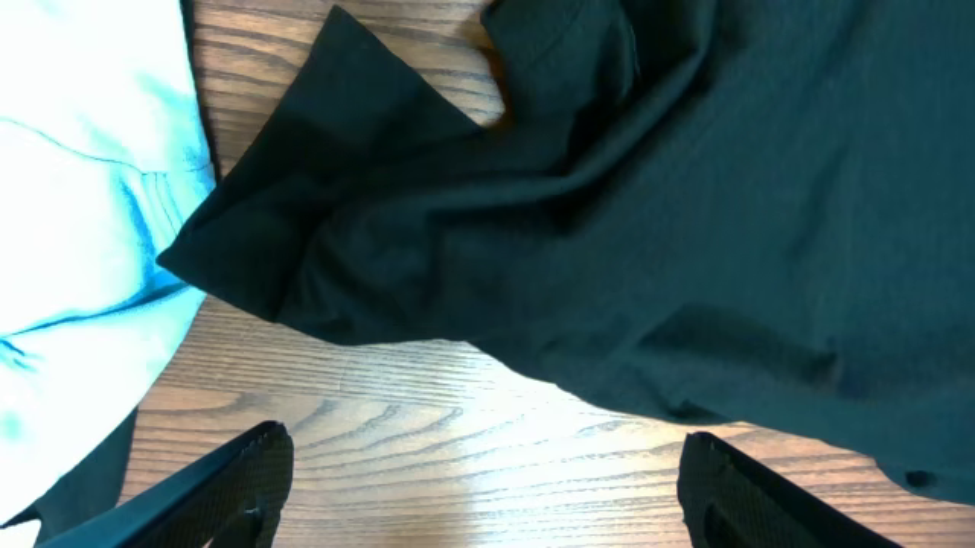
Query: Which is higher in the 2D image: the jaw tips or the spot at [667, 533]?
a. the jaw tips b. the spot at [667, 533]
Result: a.
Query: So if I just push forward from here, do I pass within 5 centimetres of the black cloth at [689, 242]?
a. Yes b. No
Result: b.
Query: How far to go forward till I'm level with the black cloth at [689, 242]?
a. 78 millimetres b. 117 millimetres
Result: b.
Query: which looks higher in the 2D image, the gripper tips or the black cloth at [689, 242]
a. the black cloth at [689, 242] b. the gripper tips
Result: a.
